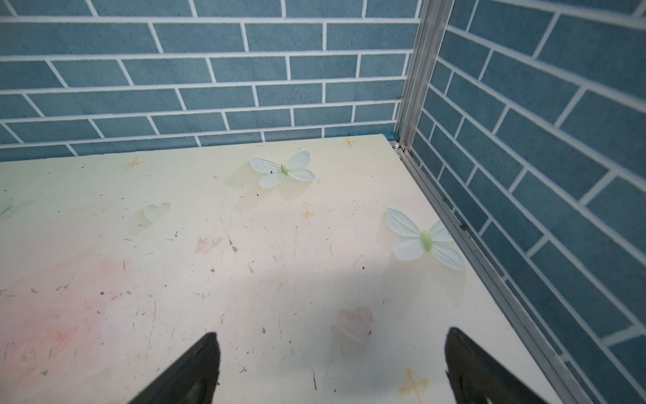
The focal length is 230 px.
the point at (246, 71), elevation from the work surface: 12 centimeters
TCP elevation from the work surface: 13 centimeters
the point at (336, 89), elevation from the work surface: 9 centimeters
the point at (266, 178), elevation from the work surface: 0 centimeters
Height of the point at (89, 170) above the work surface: 0 centimeters
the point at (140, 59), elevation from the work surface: 13 centimeters
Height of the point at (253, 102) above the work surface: 7 centimeters
